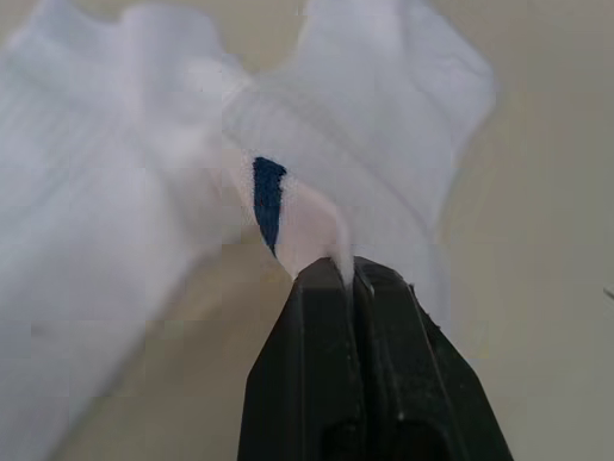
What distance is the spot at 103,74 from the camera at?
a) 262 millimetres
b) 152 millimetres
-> b)
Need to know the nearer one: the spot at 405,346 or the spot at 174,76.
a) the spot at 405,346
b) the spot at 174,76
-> a)
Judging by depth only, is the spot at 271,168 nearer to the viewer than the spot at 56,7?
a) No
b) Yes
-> b)
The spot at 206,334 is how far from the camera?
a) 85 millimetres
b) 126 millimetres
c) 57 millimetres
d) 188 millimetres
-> b)
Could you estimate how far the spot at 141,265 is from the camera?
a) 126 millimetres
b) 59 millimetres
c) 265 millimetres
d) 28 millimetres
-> a)
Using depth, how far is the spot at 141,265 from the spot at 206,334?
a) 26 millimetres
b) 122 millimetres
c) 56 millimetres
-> a)
